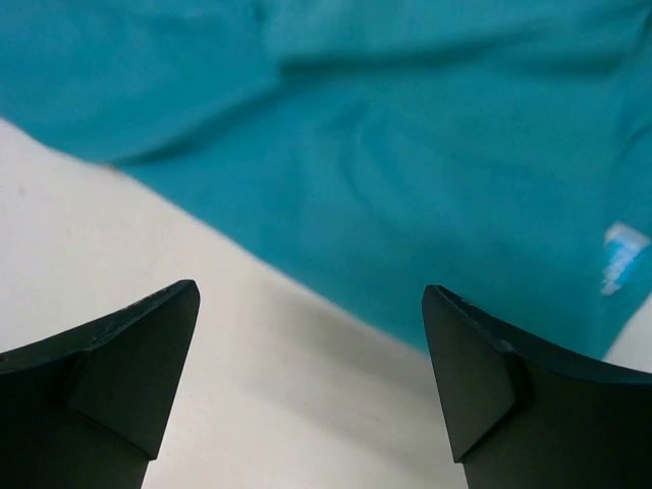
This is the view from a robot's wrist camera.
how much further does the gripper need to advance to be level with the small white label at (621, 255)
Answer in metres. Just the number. 0.025
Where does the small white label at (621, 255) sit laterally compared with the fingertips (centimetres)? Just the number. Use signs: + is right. +13.4
